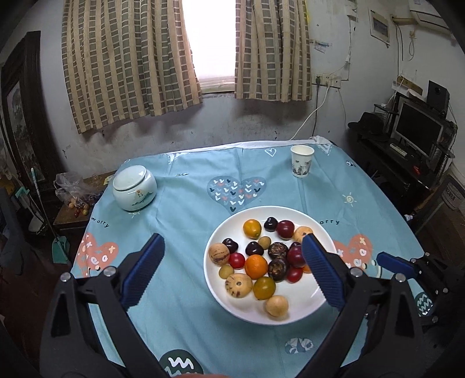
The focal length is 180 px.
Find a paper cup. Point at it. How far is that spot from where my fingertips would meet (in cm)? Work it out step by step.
Where the fingertips would meet: pixel (232, 231), depth ≈ 13.1 cm
Paper cup: pixel (302, 160), depth ≈ 48.3 cm
Ahead = object depth - fingertip depth = 48.3 - 13.1 = 35.2 cm
Right of the fingertips ≈ 20.1 cm
Down from the fingertips ≈ -10.3 cm
Distance = √(ahead² + right² + down²) = √(35.2² + 20.1² + (-10.3)²) = 41.8 cm
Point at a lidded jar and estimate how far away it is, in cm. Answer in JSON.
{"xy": [134, 191], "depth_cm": 41.3}
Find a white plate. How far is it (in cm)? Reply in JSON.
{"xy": [314, 302], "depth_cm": 22.9}
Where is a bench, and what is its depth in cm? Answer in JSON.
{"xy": [186, 209], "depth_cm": 44.6}
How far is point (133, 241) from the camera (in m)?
0.366
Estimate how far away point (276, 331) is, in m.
0.217
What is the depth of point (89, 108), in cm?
75.2
